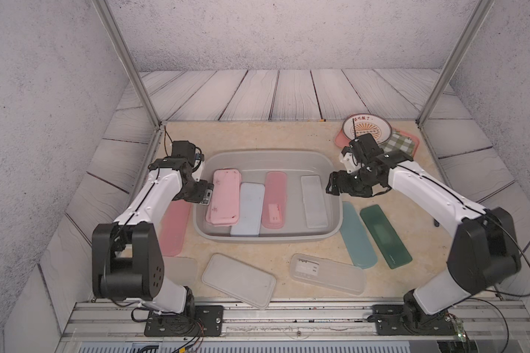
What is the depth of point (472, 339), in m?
0.718
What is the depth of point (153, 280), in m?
0.455
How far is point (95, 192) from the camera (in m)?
0.842
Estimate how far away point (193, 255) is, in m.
0.864
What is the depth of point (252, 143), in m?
1.165
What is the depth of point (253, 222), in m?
0.898
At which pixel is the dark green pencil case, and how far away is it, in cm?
(396, 255), 83.9 cm
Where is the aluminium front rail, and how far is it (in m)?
(327, 325), 0.741 m
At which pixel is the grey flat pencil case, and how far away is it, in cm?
(255, 286), 78.2 cm
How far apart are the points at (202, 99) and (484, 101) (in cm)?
102.0
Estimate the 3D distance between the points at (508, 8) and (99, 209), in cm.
135.4
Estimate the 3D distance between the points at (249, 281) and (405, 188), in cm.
50.3
